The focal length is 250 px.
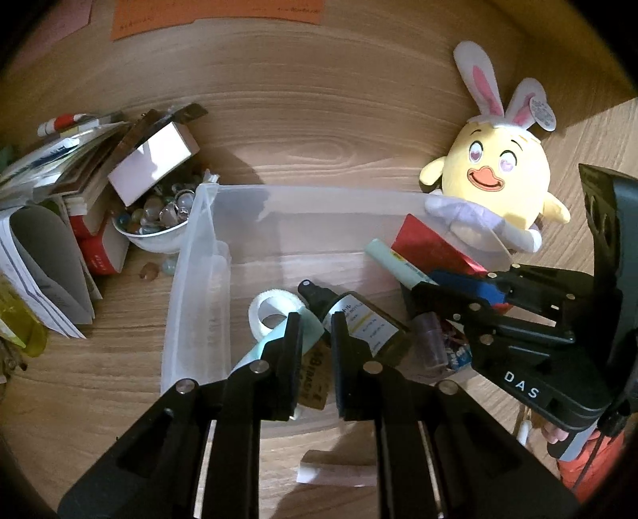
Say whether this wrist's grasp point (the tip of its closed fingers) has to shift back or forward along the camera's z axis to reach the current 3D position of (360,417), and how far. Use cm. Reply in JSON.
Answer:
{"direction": "back", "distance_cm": 6.6}

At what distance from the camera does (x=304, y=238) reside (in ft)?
0.726

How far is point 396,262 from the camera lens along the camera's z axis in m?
0.172

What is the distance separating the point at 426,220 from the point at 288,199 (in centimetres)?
14.5

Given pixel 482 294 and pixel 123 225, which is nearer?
pixel 482 294

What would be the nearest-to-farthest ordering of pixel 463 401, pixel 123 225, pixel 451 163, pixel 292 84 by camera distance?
pixel 463 401 < pixel 123 225 < pixel 292 84 < pixel 451 163

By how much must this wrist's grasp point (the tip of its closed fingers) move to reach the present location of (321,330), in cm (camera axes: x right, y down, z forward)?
(0.2, 0.6, 0.3)

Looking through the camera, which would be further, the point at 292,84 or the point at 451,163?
the point at 451,163

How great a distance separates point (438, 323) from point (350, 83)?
0.251 meters

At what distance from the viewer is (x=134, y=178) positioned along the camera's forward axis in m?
0.145

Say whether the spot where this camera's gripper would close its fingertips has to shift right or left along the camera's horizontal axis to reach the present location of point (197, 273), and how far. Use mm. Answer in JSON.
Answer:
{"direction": "left", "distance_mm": 72}

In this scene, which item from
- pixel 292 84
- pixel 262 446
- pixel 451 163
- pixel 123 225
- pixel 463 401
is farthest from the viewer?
pixel 451 163

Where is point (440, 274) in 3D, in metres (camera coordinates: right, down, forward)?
(0.088, 0.012, 0.161)

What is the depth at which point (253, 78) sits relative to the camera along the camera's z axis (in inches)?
7.26

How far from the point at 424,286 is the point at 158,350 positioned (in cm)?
19.9

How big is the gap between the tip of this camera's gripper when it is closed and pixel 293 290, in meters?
0.081

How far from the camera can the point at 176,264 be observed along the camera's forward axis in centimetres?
19.6

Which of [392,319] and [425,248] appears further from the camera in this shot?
[425,248]

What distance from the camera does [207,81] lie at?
0.170 m

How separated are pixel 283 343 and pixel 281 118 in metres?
0.225

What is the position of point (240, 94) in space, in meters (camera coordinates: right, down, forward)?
(-0.077, -0.160, 0.192)

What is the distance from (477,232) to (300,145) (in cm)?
21.7

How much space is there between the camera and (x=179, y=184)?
0.612 feet

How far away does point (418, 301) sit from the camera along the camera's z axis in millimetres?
156

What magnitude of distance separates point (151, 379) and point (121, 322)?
0.062 metres

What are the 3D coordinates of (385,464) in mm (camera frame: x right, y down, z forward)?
(16, 48, 41)

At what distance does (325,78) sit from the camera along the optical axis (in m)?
0.203
